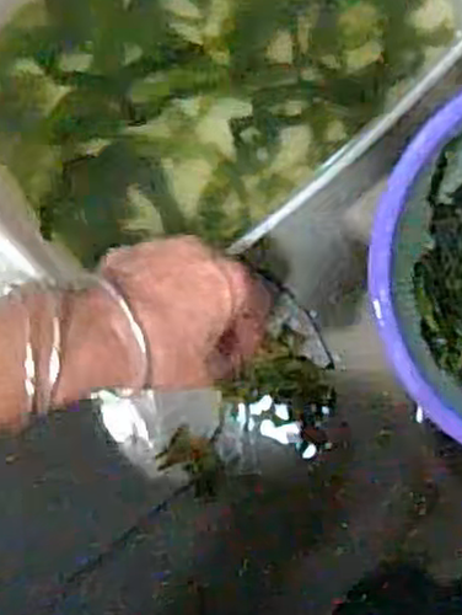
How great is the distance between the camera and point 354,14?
1.927ft

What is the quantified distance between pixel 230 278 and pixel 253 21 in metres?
0.245

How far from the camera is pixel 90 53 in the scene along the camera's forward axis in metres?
0.593

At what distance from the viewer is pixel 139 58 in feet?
1.945

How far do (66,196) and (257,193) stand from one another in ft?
0.410

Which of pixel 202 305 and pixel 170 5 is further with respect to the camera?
pixel 170 5

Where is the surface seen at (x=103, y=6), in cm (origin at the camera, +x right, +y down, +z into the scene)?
(-7.9, -19.1, 59.3)

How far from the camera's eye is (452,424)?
51.9 cm

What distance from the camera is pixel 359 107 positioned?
599 mm

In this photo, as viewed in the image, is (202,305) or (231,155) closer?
(202,305)

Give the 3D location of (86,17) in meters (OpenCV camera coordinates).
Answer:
(-0.090, -0.184, 0.593)

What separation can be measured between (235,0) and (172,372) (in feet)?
0.984

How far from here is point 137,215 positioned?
601 millimetres

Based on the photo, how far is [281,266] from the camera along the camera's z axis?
616 mm

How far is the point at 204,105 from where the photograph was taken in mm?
593

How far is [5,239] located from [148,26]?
0.174 meters

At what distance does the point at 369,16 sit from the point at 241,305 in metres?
0.265

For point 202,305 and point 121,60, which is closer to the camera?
point 202,305

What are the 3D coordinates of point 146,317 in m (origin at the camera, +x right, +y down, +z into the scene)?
(-0.036, 0.005, 0.398)

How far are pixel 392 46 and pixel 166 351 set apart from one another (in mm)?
303

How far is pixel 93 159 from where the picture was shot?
0.600 m
